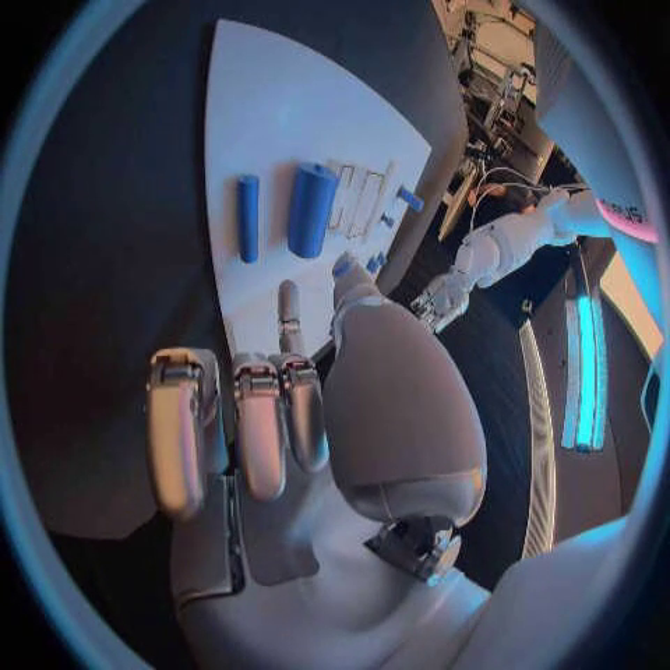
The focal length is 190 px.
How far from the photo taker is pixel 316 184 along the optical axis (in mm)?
116

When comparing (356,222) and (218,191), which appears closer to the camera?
(218,191)

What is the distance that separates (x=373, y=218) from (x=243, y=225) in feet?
0.673

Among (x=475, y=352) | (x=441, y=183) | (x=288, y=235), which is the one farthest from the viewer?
(x=475, y=352)

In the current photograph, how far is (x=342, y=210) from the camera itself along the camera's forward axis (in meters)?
0.178

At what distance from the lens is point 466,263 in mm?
358

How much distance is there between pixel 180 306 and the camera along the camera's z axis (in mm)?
117

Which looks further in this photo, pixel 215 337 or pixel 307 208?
pixel 215 337

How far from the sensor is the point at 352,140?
14.4 cm

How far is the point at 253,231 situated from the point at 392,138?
0.201 m

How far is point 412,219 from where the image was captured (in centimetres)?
43.6

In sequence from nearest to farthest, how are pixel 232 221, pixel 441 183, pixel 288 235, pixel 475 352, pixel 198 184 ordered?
pixel 198 184, pixel 232 221, pixel 288 235, pixel 441 183, pixel 475 352

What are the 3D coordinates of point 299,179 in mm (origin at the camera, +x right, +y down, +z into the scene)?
(-23, -90, 118)

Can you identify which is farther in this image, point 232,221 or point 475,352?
point 475,352

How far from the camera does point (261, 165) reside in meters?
0.104

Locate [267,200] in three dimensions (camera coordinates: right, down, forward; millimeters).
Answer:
(-49, -81, 125)

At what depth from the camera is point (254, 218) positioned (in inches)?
4.26

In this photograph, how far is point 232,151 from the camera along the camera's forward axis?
3.33 inches

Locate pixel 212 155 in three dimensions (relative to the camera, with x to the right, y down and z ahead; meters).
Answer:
(-0.069, -0.083, 0.077)

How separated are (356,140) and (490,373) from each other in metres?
1.786

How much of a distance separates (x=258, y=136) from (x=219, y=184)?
36 millimetres

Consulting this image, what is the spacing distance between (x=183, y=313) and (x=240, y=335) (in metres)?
0.069
